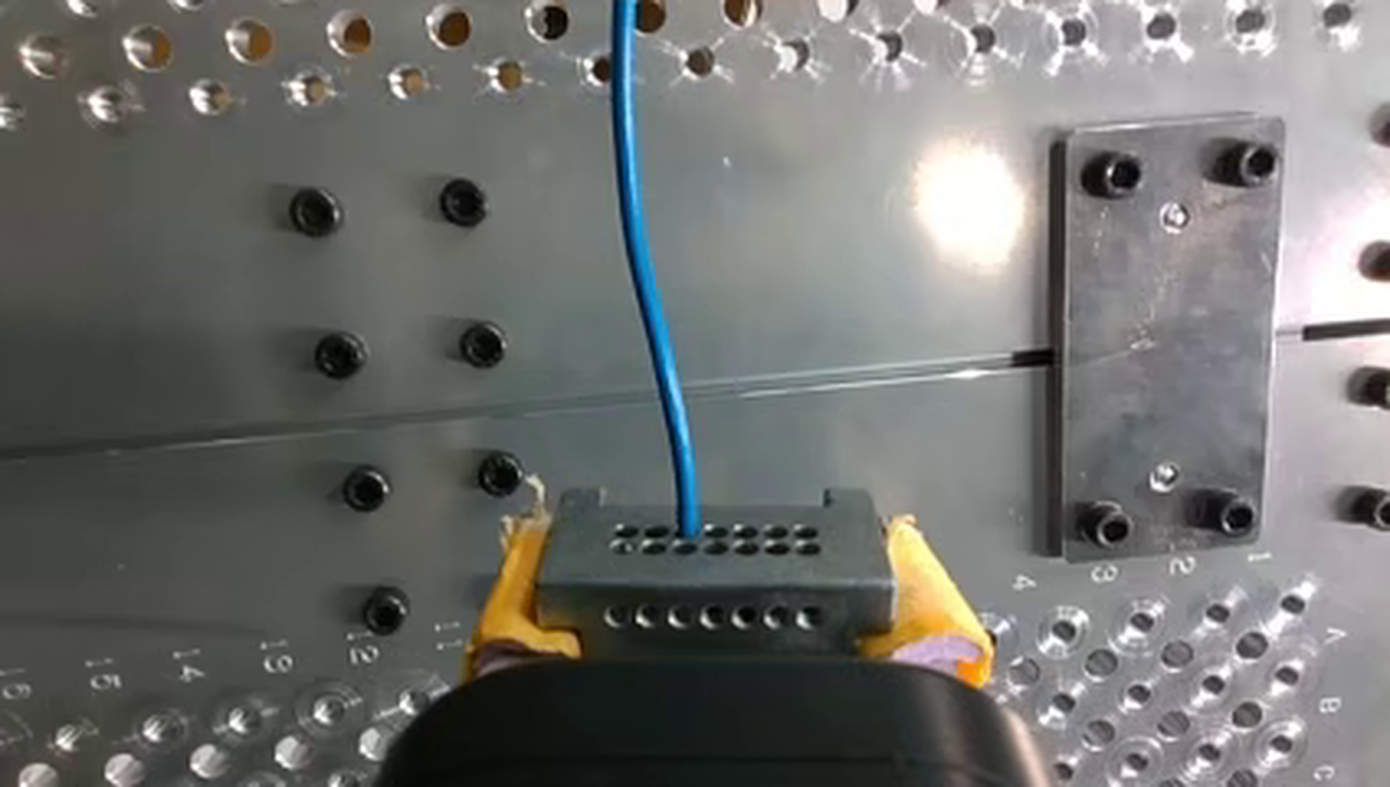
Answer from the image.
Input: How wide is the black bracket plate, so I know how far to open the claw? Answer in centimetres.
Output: 5.1
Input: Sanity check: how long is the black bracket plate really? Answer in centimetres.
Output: 9.9
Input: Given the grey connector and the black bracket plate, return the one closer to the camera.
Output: grey connector
